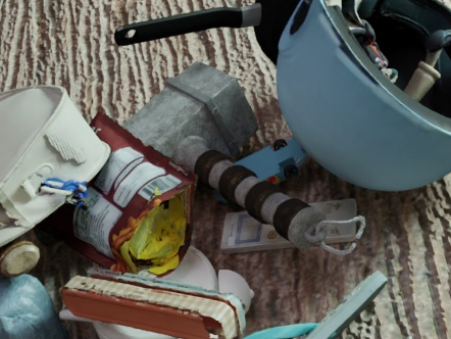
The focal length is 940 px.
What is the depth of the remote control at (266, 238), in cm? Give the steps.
Opposite edges: (221, 237), (356, 225)
True span parallel to the image plane ≈ 13.8 cm
Span in pixels = √((356 - 221)² + (237 - 225)²) = 136 px
Distance = focal length · true span / span in pixels = 940 · 13.8 / 136 = 95.4 cm
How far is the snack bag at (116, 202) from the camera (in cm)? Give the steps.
Opposite edges: (69, 196), (180, 263)
True span parallel to the image plane ≈ 12.5 cm
Span in pixels = √((180 - 69)² + (263 - 196)²) = 130 px
Distance = focal length · true span / span in pixels = 940 · 12.5 / 130 = 90.4 cm
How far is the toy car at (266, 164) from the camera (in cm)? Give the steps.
Opposite edges: (244, 168), (297, 141)
True span parallel to the image plane ≈ 6.3 cm
Span in pixels = √((297 - 244)² + (168 - 141)²) = 59 px
Distance = focal length · true span / span in pixels = 940 · 6.3 / 59 = 100.4 cm
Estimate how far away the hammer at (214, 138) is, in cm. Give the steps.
Opposite edges: (170, 78), (343, 254)
True span parallel to the image plane ≈ 24.2 cm
Span in pixels = √((343 - 170)² + (254 - 78)²) = 247 px
Distance = focal length · true span / span in pixels = 940 · 24.2 / 247 = 92.1 cm
